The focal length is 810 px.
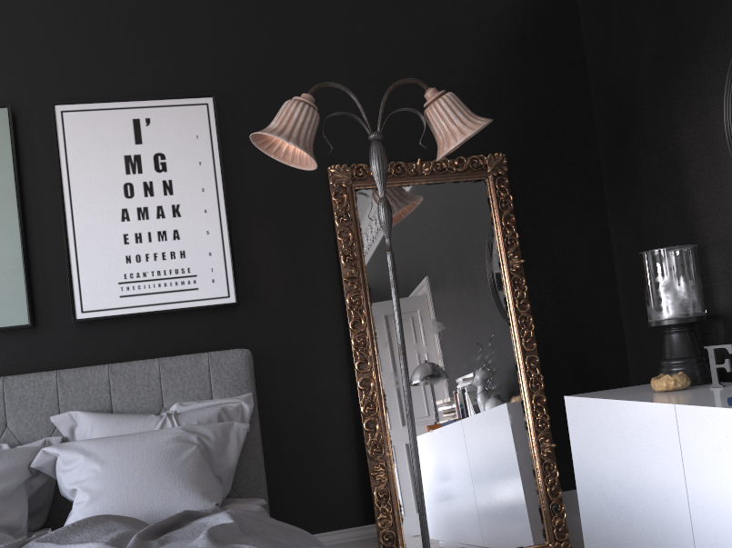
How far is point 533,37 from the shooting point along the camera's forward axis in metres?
4.58

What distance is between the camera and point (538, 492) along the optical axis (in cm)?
408

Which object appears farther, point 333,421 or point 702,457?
point 333,421

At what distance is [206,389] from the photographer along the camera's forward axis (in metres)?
3.84

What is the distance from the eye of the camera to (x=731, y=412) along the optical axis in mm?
2588

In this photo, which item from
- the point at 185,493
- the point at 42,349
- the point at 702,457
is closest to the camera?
the point at 702,457

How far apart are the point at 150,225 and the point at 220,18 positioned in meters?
1.15

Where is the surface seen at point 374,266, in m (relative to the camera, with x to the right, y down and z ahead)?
(0.04, -0.04, 4.17)

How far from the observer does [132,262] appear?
3960mm

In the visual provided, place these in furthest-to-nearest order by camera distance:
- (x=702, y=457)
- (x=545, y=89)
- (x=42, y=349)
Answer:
(x=545, y=89), (x=42, y=349), (x=702, y=457)

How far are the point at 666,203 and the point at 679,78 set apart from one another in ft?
1.96

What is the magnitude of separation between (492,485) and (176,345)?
1.74 metres

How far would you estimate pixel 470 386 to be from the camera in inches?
163

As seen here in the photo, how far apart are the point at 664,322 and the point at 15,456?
2844mm

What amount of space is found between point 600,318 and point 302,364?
168 cm

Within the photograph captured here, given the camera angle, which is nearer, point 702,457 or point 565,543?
point 702,457

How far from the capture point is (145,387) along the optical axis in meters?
3.79

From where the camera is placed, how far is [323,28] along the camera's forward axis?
14.2 feet

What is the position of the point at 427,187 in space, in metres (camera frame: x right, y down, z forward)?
(0.33, -0.46, 4.32)

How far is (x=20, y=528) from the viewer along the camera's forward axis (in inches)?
126

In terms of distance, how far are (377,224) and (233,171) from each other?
79 centimetres

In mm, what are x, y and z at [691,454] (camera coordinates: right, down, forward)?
(1157, 643, 2828)

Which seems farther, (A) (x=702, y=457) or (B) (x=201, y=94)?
(B) (x=201, y=94)
